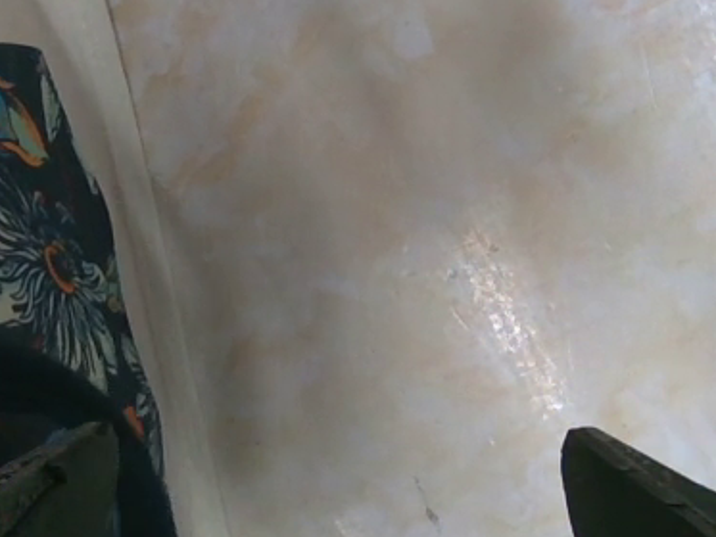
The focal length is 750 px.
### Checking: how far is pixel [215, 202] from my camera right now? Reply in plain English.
About 27.6 centimetres from the camera.

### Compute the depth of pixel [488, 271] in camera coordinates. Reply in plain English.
Somewhere near 25.3 centimetres.

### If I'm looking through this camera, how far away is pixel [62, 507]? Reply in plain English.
11.7 centimetres from the camera.

